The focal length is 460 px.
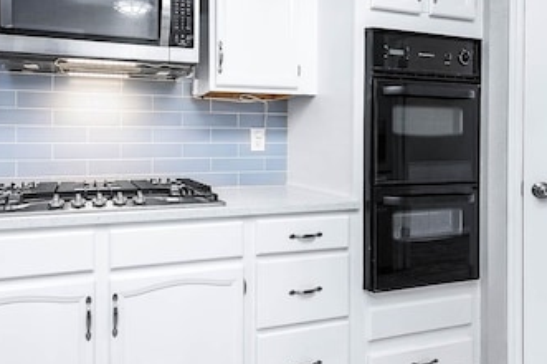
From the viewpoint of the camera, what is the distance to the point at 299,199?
2.06 m

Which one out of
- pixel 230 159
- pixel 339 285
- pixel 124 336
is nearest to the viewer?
pixel 124 336

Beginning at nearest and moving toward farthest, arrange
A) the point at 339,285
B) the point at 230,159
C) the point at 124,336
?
1. the point at 124,336
2. the point at 339,285
3. the point at 230,159

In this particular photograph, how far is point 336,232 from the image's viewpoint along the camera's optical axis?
2.04 meters

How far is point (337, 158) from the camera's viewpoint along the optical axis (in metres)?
2.18

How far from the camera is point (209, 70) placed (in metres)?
2.08

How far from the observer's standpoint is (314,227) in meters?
1.99

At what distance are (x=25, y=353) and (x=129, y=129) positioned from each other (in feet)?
3.59

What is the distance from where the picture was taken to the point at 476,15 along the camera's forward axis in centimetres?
229

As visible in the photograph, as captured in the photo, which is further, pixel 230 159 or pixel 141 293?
pixel 230 159

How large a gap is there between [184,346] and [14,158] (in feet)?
3.71

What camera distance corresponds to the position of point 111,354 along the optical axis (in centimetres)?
163

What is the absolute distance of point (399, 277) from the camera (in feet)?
6.92

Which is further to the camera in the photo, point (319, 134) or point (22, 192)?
point (319, 134)

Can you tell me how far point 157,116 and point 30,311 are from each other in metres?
1.10

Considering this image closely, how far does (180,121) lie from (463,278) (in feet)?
5.14

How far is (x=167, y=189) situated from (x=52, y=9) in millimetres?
842

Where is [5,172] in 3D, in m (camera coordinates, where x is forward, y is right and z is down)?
(1.96, -1.22, -0.04)

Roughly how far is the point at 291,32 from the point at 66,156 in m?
1.23

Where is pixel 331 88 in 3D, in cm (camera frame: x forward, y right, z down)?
(220, 27, -45)

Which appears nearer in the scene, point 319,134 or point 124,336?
point 124,336

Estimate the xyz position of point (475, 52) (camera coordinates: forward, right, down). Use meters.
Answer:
(2.25, 0.95, -0.63)

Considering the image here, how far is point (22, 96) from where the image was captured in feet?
6.44
